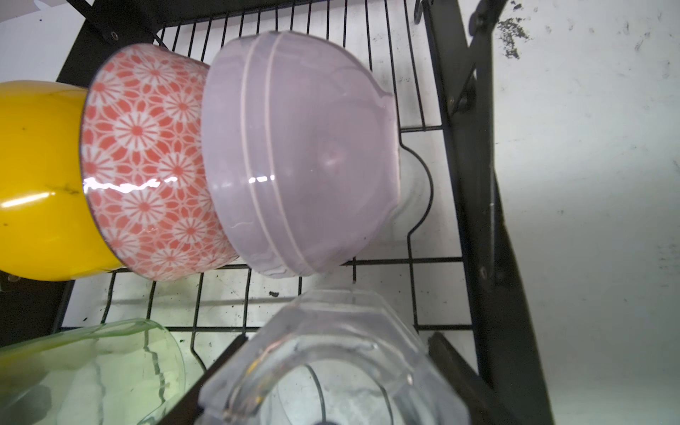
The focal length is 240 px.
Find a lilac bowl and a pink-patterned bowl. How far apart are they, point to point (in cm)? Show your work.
Lilac bowl: at (301, 131), depth: about 7.9 cm
Pink-patterned bowl: at (149, 202), depth: about 9.1 cm
Gap across the image: about 6.4 cm
Depth gap = 9.1 - 7.9 = 1.2 cm
Straight-line distance = sqrt(gap across the image^2 + depth gap^2) = sqrt(6.4^2 + 1.2^2) = 6.5 cm
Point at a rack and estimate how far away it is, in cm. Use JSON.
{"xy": [121, 22], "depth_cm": 21.8}
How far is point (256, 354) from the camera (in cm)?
8.8
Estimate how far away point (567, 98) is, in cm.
19.2
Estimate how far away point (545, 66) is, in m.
0.204
